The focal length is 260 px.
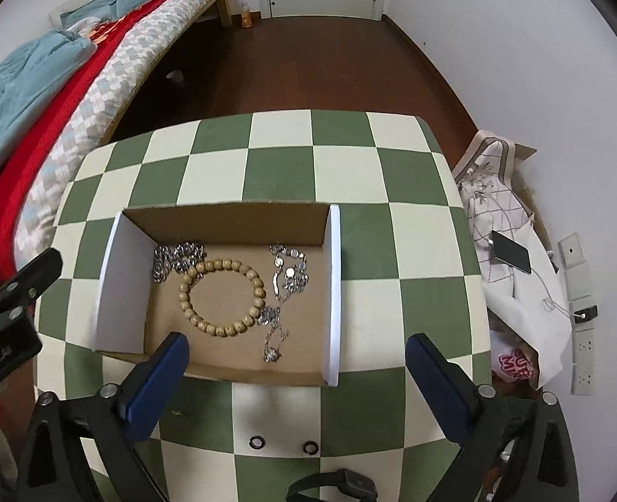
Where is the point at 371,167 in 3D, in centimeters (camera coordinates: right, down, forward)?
(6.9, -9.2, 27.3)

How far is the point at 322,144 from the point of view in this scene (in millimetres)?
284

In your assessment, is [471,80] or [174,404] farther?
[471,80]

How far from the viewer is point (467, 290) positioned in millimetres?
225

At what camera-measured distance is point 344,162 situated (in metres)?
0.275

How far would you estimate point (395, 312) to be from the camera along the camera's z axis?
0.217 metres

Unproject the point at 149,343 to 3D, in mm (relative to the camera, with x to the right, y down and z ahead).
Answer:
(-149, 86, 201)

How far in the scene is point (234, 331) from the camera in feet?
0.668

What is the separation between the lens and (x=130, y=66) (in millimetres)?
429

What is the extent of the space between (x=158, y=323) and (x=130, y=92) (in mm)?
591

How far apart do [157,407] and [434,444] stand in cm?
23.4

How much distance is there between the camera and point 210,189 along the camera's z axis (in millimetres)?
261

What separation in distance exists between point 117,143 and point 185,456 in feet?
1.388

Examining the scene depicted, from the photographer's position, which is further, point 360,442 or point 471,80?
point 471,80

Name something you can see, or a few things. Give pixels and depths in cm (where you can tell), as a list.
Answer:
- box [334, 286]: 15.4 cm
- black wristband [334, 491]
- phone [510, 252]: 49.0 cm

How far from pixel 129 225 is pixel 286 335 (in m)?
0.166

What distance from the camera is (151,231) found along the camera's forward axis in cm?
20.8

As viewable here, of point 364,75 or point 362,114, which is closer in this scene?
point 362,114
